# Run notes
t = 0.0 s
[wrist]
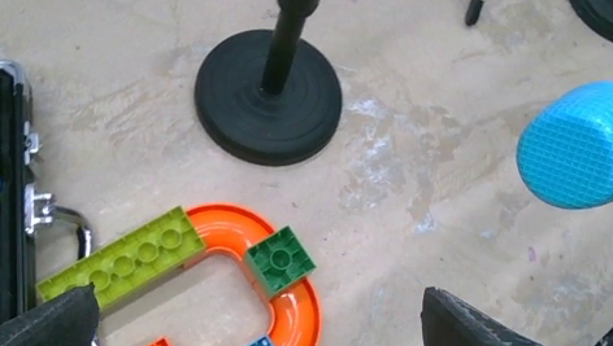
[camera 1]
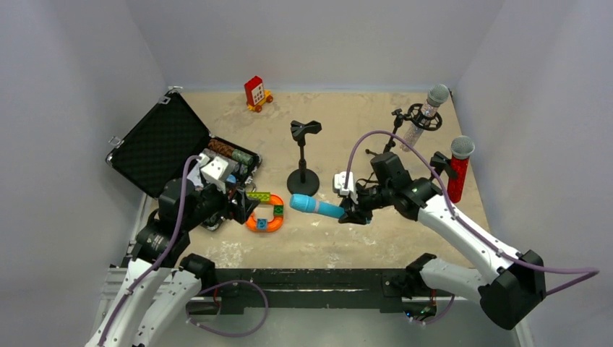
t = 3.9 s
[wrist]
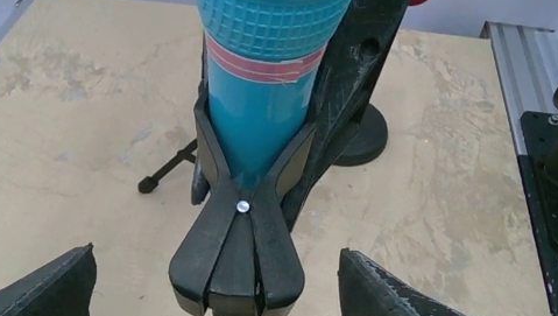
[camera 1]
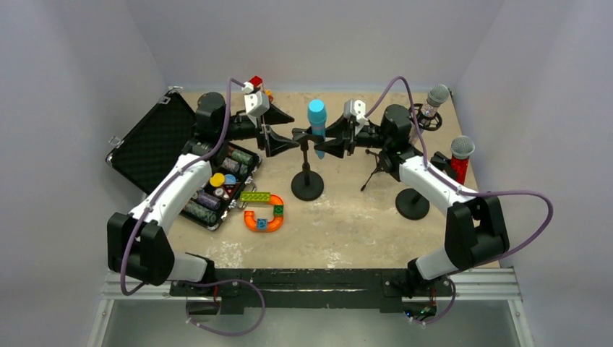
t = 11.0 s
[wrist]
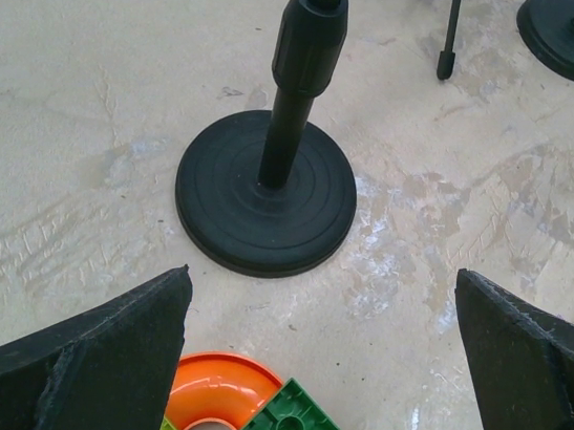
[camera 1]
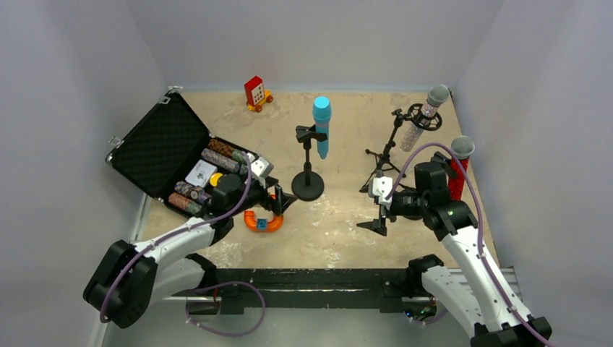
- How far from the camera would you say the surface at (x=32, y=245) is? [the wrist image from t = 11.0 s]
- About 252mm.
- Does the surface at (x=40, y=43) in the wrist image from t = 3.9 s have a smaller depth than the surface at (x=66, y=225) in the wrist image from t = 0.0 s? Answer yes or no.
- No.
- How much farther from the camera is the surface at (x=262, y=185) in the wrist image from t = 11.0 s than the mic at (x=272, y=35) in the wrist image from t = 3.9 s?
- 126mm.
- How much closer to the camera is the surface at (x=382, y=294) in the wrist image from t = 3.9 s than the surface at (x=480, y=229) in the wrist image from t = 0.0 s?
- 311mm.
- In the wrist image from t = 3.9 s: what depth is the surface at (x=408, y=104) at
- About 661mm.
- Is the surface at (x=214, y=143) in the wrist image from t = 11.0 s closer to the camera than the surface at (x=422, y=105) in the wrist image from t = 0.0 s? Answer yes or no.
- Yes.
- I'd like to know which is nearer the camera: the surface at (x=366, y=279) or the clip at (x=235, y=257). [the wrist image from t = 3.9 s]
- The surface at (x=366, y=279).
